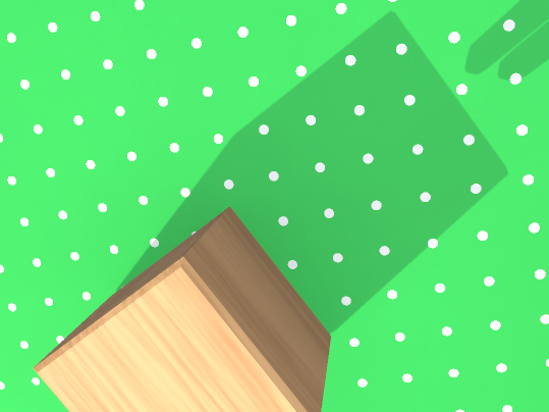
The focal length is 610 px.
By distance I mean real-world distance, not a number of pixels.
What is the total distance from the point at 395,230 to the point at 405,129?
26 millimetres

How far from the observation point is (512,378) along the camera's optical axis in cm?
16.2

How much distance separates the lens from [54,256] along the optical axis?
0.570 feet

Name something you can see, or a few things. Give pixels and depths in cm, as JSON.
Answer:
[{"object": "block", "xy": [197, 353], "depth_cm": 12.3}]

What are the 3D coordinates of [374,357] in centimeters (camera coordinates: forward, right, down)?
(16.6, 2.7, 4.1)

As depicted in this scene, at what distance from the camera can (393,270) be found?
0.160 meters

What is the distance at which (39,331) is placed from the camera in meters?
0.181

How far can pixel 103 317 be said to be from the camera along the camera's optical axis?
12.6 centimetres

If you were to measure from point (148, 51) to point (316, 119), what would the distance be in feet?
0.153

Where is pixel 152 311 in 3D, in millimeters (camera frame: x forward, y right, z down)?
(123, -25, 21)

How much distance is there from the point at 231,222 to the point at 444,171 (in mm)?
55

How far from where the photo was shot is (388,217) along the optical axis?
0.514 ft

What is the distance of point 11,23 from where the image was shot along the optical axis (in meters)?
0.159

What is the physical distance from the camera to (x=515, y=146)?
0.485ft
